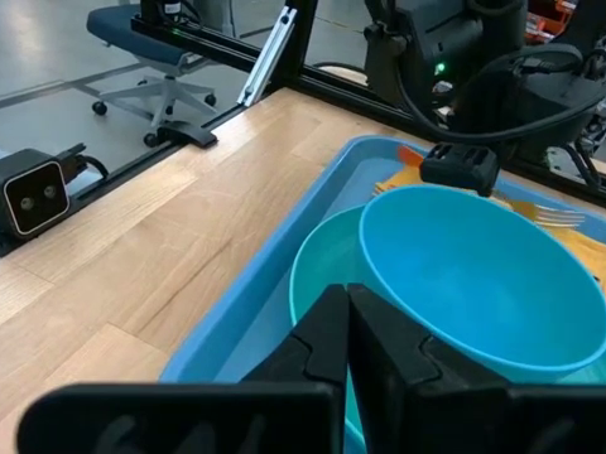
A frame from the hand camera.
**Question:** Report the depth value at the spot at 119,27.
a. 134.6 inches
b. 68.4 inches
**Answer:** b

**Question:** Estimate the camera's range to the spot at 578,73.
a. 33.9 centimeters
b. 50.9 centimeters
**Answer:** a

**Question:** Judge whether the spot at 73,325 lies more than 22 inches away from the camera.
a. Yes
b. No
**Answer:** b

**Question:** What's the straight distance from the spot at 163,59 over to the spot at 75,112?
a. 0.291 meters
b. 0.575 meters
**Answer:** b

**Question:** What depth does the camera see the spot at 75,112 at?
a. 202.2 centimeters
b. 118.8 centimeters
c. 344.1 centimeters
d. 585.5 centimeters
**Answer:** a

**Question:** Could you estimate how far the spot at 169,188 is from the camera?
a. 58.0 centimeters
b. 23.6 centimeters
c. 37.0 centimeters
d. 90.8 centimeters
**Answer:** c

